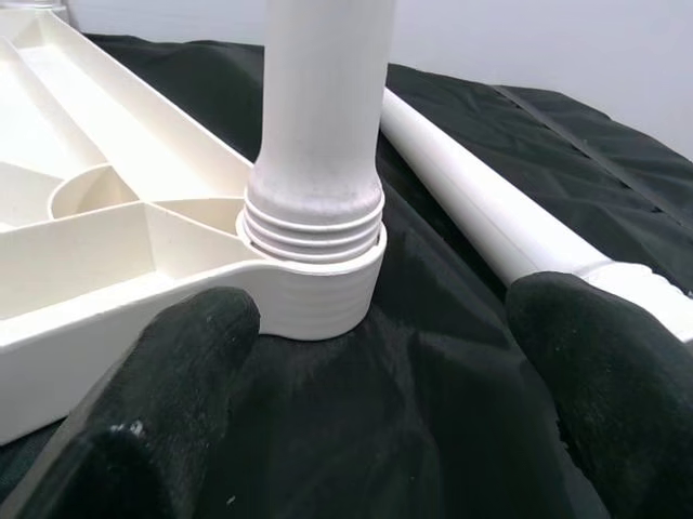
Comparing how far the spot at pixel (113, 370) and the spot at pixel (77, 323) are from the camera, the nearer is the spot at pixel (113, 370).
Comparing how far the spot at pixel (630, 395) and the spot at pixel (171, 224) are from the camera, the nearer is the spot at pixel (630, 395).
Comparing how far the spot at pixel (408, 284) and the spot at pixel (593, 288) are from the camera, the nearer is the spot at pixel (593, 288).
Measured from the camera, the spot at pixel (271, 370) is 5.3 inches away.
